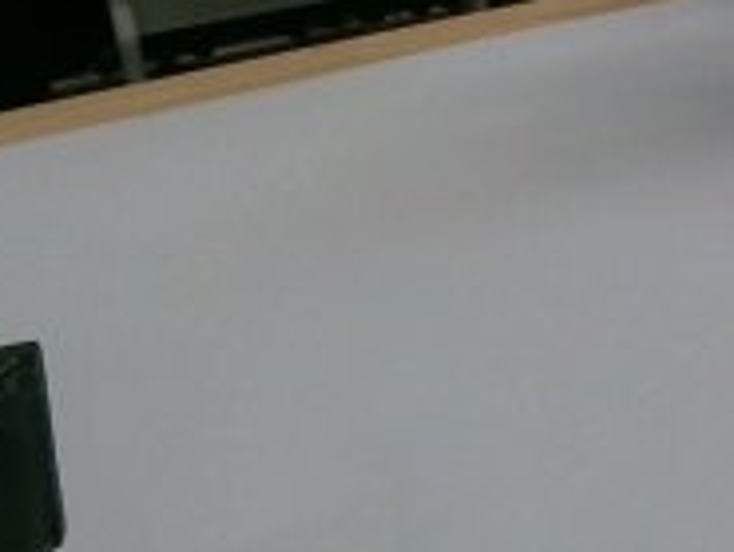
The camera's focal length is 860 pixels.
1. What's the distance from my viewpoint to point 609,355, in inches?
Around 10.0 inches.
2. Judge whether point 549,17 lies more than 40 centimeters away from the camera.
Yes.
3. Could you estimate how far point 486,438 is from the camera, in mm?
Around 229 millimeters.
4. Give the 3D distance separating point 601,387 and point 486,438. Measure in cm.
Around 3.9 centimeters.
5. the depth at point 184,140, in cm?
Around 40.0 centimeters.
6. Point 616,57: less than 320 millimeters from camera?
No.
